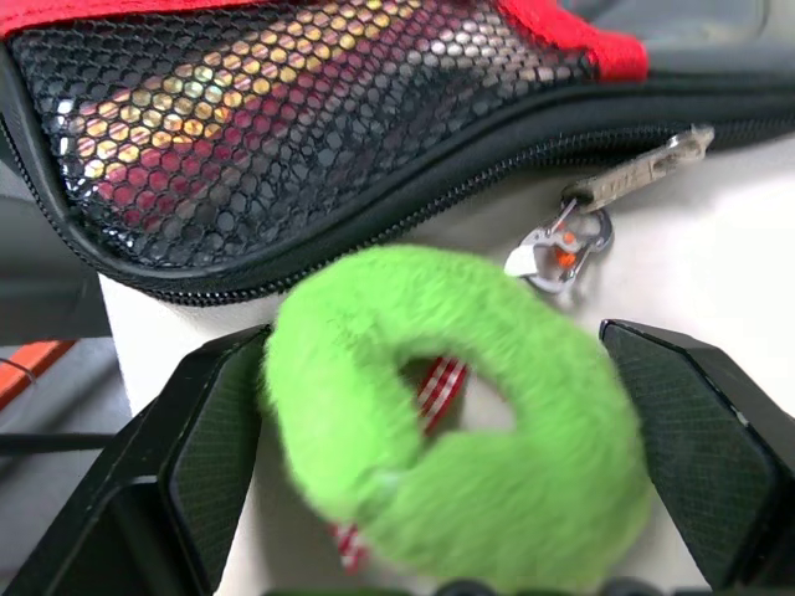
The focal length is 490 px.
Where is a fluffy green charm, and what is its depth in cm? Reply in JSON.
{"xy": [537, 505], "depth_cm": 7.3}
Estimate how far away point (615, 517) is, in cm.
7.5
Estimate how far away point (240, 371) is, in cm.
7.9
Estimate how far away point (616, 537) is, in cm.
7.5
